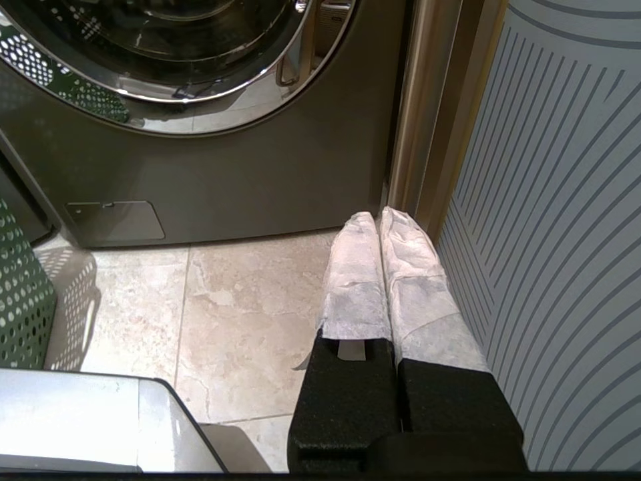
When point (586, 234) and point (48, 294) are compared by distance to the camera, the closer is point (586, 234).
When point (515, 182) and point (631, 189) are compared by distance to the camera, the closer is point (631, 189).
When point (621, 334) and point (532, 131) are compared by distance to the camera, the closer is point (621, 334).
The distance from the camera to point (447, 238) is 0.45m.
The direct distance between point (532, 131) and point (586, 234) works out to 0.08m.
